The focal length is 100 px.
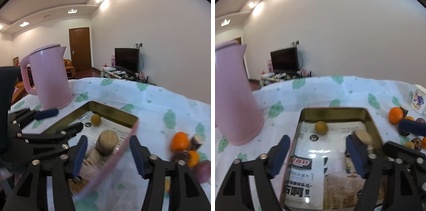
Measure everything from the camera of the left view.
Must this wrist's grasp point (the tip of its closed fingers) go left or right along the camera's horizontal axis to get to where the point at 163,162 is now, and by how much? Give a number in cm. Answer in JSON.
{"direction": "right", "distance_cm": 4.3}

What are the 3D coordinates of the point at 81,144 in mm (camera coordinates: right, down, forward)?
(-25, 40, 95)

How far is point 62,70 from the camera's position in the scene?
307 millimetres

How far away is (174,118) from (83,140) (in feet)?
0.908

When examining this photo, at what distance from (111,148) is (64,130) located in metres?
0.083

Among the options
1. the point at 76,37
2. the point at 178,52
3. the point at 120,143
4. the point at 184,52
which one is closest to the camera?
the point at 120,143

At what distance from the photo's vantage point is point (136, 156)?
0.084 meters

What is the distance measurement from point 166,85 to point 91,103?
1.352m

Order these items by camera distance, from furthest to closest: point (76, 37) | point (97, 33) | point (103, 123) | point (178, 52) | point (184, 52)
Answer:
1. point (76, 37)
2. point (97, 33)
3. point (178, 52)
4. point (184, 52)
5. point (103, 123)

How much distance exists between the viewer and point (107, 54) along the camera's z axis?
8.900ft

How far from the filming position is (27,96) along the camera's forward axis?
0.399 m

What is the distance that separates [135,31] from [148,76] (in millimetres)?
917

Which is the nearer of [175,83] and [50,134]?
[50,134]

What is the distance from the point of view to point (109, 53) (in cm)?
252.8

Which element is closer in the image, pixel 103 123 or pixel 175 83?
pixel 103 123

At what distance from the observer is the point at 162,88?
0.981 ft

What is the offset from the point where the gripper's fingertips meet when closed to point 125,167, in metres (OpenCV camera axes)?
(0.032, 0.071, 0.031)

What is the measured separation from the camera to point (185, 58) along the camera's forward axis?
2.681 ft

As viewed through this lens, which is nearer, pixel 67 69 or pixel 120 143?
pixel 120 143

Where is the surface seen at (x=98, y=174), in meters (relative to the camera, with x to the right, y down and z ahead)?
(-0.010, 0.092, 0.110)

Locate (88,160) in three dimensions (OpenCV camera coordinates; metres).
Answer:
(-0.035, 0.107, 0.173)

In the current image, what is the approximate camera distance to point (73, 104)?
0.355 m

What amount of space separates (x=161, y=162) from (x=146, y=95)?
0.272 meters

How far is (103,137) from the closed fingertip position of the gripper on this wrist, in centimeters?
4.1

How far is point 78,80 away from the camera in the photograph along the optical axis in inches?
16.85

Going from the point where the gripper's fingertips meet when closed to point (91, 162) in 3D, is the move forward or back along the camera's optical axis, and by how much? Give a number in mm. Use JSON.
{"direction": "forward", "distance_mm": 41}

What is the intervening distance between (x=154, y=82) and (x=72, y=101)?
4.752 ft
